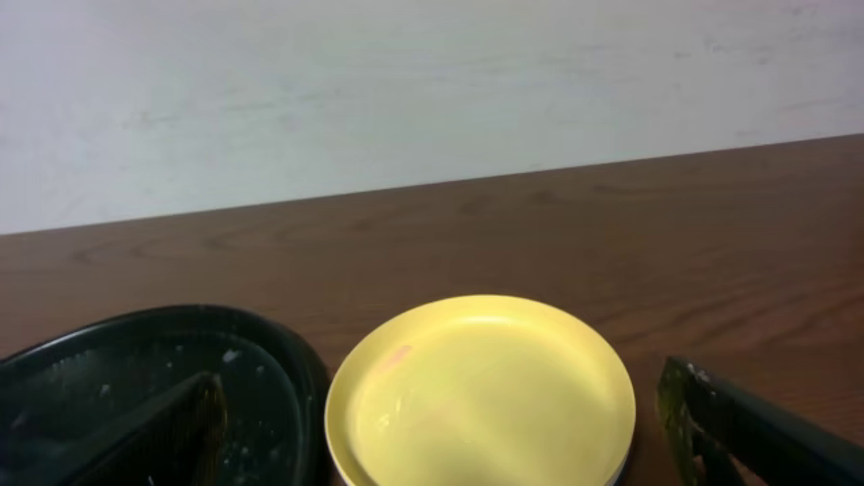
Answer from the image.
Query: Please estimate the fingertips' distance from the yellow plate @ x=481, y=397.
(A) 13.2 cm
(B) 20.9 cm
Result: (B) 20.9 cm
